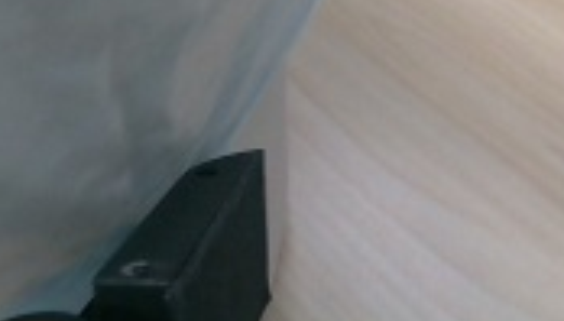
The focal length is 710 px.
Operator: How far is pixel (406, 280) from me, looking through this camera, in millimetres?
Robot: 231 mm
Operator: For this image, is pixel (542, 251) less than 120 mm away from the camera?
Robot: Nope
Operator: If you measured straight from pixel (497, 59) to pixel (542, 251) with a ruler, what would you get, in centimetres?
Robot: 9.7 cm
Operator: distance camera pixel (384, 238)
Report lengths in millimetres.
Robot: 242 mm
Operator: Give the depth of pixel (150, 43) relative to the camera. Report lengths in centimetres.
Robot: 8.5 cm
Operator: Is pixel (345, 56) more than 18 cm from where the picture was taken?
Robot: Yep
